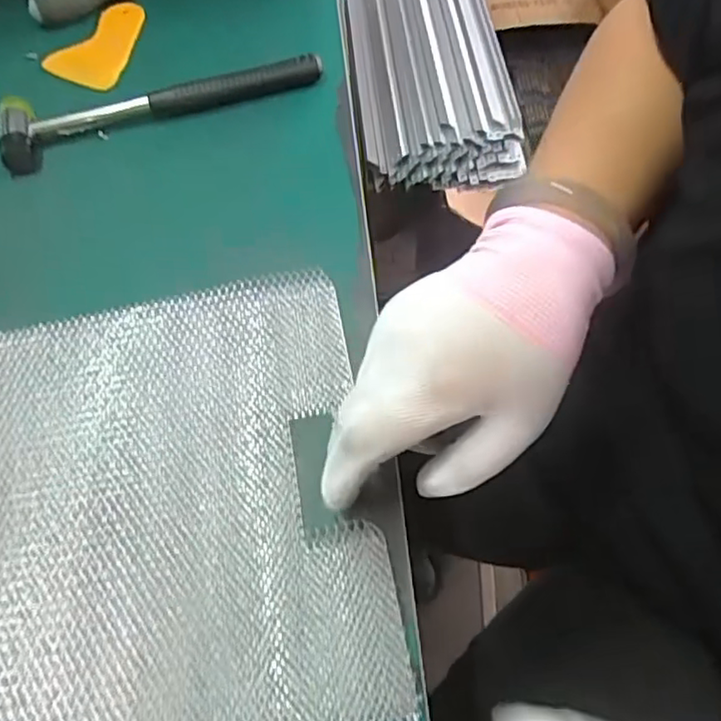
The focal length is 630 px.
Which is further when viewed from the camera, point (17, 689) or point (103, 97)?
point (103, 97)

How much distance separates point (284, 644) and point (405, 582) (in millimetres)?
67

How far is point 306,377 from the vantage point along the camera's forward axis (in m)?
0.372

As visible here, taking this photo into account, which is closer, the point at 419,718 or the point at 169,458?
the point at 419,718

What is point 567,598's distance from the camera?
441 mm

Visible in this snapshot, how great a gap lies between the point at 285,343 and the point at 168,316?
75 mm

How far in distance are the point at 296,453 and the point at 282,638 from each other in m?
0.097

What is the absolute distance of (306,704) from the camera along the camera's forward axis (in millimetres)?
282

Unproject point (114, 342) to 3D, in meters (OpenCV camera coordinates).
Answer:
(-0.150, -0.011, 0.381)

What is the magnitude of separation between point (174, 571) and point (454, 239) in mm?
1075

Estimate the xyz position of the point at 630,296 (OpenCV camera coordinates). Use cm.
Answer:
(13.3, -3.1, 31.3)

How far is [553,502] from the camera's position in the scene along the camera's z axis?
1.555ft

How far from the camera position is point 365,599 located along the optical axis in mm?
307

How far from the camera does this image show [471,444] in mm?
281

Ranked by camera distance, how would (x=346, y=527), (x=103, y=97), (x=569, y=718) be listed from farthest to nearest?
(x=103, y=97), (x=346, y=527), (x=569, y=718)

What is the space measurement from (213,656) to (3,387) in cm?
20.3

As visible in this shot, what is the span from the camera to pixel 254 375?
14.68 inches

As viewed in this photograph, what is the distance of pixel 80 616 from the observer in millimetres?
301

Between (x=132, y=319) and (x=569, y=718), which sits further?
(x=132, y=319)

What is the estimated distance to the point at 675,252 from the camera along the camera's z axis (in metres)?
0.272

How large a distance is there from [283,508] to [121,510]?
8.6 cm

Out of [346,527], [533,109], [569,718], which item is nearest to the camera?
[569,718]

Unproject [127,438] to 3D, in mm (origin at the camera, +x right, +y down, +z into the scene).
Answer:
(-132, 45, 350)
